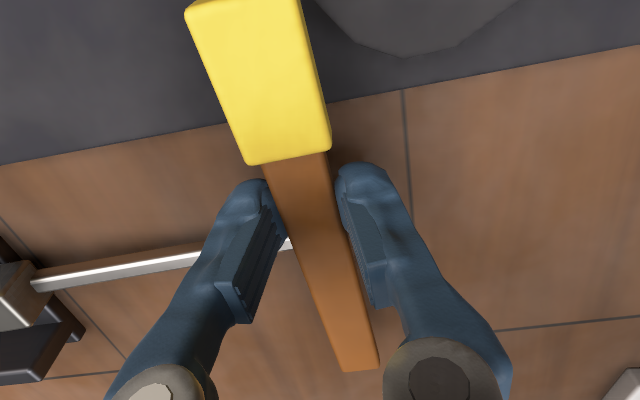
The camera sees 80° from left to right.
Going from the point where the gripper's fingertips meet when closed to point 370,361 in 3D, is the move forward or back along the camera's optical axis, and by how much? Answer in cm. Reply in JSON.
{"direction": "forward", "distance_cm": 4.3}

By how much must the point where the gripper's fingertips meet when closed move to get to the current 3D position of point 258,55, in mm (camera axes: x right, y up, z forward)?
(-11, 32, -39)

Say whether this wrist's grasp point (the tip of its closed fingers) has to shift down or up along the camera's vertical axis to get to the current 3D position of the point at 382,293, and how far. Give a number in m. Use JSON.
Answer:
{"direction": "down", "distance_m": 0.022}

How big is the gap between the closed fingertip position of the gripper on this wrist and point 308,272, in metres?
0.026

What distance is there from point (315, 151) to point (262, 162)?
0.047 ft

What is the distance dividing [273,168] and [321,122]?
20 millimetres

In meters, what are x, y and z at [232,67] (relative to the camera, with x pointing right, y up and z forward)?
(-0.019, 0.029, 0.086)

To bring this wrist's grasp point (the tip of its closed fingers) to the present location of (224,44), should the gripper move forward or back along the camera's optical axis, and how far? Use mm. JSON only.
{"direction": "back", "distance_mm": 40}

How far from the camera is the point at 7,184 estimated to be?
5.63 inches

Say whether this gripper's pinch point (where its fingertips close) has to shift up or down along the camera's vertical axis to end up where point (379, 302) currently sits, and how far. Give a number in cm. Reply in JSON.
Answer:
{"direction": "down", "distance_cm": 2.4}

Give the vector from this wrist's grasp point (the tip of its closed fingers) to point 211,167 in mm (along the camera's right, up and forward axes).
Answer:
(-36, 12, 15)

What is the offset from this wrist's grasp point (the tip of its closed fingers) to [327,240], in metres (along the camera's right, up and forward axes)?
(0.005, -0.013, -0.002)

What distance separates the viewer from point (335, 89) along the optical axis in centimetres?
11.6

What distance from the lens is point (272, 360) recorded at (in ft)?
0.689

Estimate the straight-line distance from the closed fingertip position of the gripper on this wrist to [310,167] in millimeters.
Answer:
21

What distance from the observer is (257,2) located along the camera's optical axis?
0.254 feet

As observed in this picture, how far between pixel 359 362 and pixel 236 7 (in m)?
0.144

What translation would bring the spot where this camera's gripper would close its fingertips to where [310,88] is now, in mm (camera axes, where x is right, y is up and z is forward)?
(1, 26, -34)

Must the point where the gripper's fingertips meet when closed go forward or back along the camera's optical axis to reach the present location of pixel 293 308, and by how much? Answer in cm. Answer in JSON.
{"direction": "forward", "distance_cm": 6.1}

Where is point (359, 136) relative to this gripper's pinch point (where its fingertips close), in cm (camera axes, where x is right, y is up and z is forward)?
(1.6, 2.2, 0.7)
